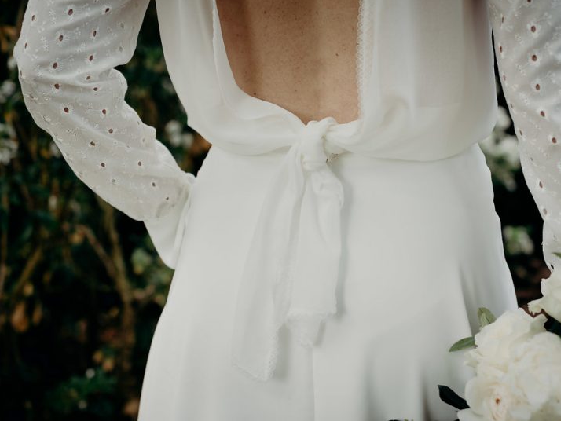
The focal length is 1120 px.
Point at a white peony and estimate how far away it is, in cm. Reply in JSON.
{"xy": [532, 381], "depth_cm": 98.1}
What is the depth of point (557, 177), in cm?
112.9
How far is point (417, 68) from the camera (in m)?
1.140
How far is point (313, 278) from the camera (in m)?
1.172
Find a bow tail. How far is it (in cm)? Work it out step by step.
Location: (268, 273)
Opposite edges: (251, 374), (293, 146)
Apparent size = √((293 − 251)² + (374 − 146)²) = 232 px
Real size ≈ 25.0 cm
Distance = focal length × real size ÷ apparent size = 1120 × 25.0 ÷ 232 = 120.7 cm
